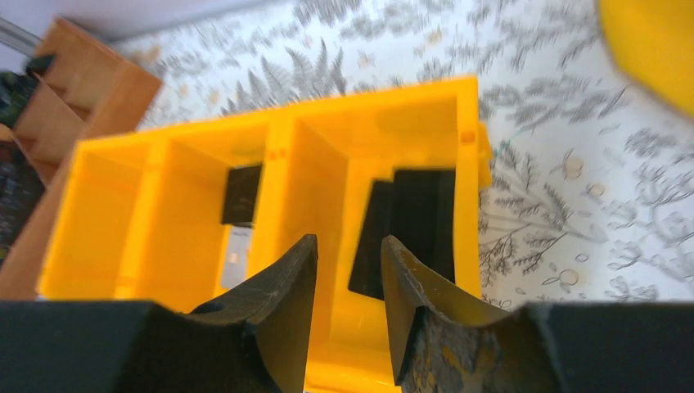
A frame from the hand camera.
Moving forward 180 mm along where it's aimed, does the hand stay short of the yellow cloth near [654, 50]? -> no
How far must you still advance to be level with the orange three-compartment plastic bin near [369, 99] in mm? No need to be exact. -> 94
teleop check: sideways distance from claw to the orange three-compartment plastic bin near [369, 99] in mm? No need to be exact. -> 12 right
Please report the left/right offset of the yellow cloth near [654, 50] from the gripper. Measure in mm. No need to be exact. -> 170 right
